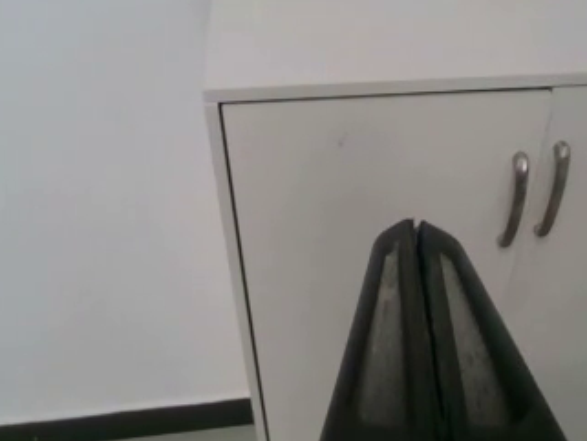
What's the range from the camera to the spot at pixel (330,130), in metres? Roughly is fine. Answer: 0.41
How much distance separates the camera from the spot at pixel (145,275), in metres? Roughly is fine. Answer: 0.82
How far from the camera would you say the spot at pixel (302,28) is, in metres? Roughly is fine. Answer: 0.47
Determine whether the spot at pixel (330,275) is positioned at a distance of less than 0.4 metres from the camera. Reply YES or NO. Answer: NO
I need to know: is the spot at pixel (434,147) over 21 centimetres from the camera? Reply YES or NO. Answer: YES
